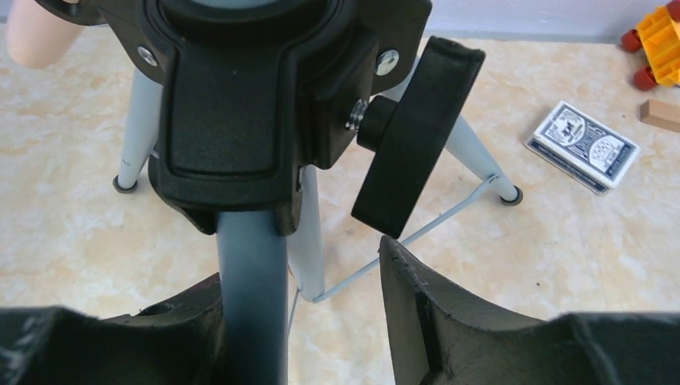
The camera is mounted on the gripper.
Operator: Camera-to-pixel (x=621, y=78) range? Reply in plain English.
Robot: About 41.6 cm.
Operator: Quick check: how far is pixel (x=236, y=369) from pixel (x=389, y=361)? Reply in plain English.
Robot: It comes to 22.9 cm.
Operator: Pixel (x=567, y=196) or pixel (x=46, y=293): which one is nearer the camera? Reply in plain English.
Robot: Pixel (x=46, y=293), it seems.
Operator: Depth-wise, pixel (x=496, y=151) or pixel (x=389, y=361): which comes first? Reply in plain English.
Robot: pixel (x=389, y=361)
